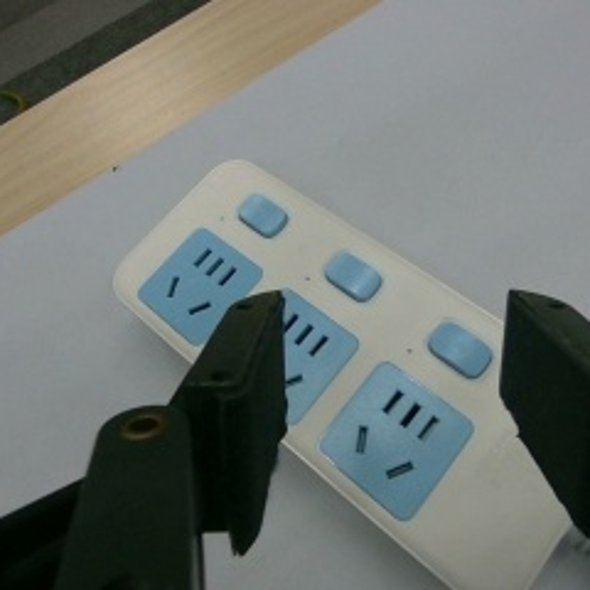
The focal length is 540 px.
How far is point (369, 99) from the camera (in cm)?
24.5
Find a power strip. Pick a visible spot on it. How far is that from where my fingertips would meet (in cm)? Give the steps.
Where the fingertips would meet: pixel (397, 330), depth ≈ 11.4 cm
Power strip: pixel (404, 433), depth ≈ 15.3 cm
Forward = object depth − fingertip depth = 15.3 − 11.4 = 3.9 cm
Right of the fingertips ≈ 0.6 cm
Down from the fingertips ≈ 3.2 cm
Distance = √(forward² + right² + down²) = √(3.9² + 0.6² + 3.2²) = 5.1 cm
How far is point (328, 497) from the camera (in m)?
0.178
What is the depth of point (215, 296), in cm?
18.0
